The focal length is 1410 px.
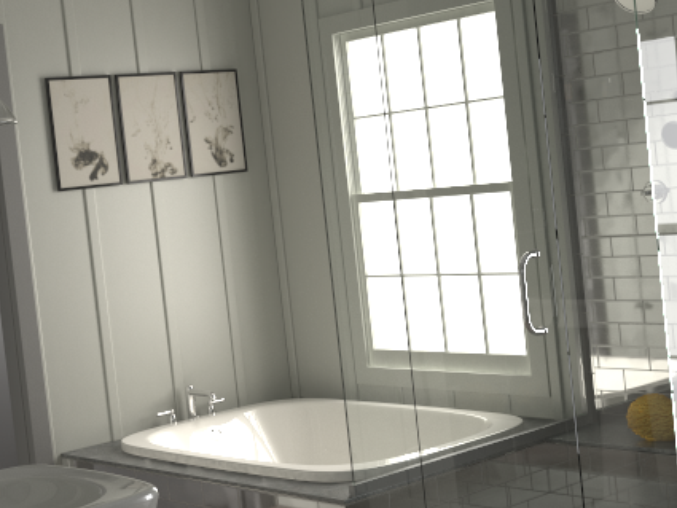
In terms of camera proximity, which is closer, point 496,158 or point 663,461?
point 663,461

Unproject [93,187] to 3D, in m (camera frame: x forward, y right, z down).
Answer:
(5.75, -1.01, -0.28)

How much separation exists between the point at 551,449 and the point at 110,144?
2.69 meters

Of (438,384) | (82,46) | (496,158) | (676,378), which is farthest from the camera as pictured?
(82,46)

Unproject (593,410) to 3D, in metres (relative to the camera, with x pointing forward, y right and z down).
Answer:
(3.71, 0.66, 0.40)

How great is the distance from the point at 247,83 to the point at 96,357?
4.77 ft

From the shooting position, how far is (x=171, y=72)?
19.8 feet

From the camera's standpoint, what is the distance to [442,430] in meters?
4.12

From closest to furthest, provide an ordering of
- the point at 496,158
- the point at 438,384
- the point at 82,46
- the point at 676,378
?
the point at 676,378 → the point at 496,158 → the point at 438,384 → the point at 82,46

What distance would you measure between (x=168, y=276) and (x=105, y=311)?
13.7 inches

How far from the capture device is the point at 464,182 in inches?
155

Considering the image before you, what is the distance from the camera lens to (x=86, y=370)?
5.73m

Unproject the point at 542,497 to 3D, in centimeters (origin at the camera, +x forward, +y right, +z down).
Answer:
(387, 55, 66)

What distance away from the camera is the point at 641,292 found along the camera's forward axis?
3.55 metres

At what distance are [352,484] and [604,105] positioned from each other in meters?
1.53

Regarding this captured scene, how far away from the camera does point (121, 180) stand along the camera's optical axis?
584 cm

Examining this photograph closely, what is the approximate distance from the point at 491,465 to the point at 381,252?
27.8 inches

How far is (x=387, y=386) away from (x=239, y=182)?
223 centimetres

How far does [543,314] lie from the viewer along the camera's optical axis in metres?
3.79

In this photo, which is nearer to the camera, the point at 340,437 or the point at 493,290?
the point at 493,290

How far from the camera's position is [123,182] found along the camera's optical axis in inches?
231

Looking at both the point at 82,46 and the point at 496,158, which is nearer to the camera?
the point at 496,158

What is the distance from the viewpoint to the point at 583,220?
3.65 m
